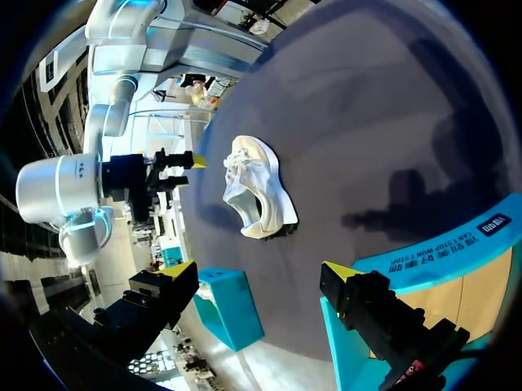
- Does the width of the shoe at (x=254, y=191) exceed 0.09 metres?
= yes
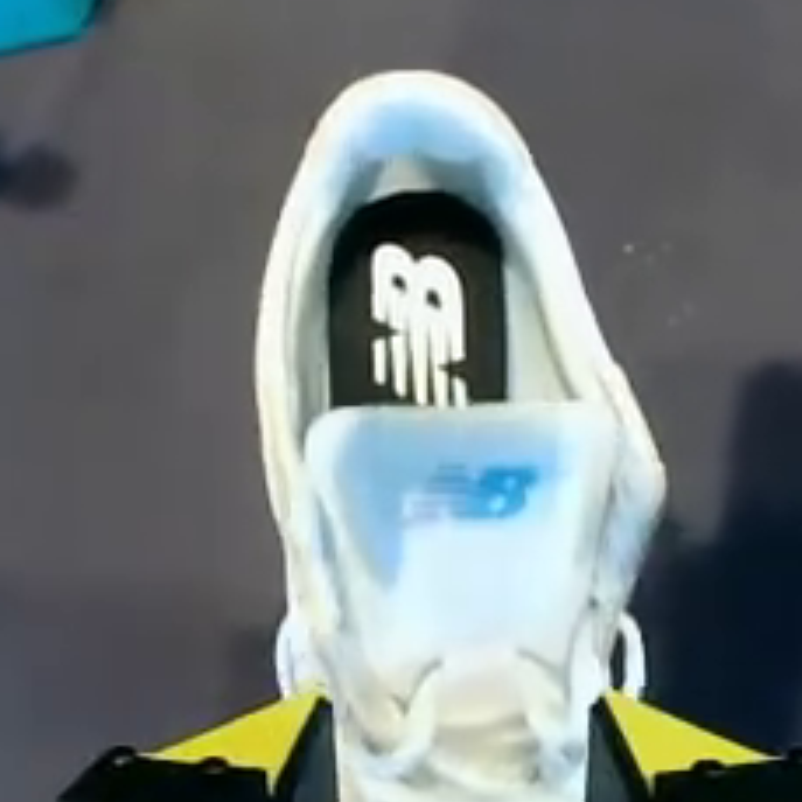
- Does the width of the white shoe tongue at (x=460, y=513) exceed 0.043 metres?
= yes
